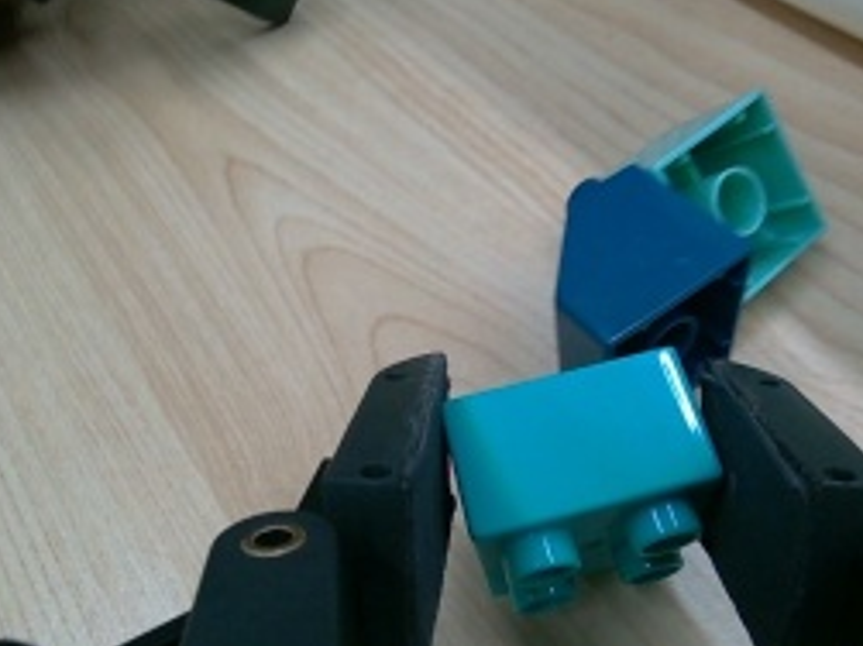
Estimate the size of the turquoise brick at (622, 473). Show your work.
Physical size ≈ 2.9 cm
Edge pixels: (464, 513), (715, 451)
Apparent size = √((715 − 464)² + (513 − 451)²) = 259 px
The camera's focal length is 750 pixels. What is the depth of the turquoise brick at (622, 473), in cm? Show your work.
Depth = focal length × physical size ÷ apparent size = 750 × 2.9 ÷ 259 = 8.4 cm
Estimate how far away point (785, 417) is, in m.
0.082
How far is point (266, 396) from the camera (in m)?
0.152
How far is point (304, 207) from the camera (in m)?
0.184
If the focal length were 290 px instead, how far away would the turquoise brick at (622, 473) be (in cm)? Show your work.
Depth = focal length × physical size ÷ apparent size = 290 × 2.9 ÷ 259 = 3.2 cm
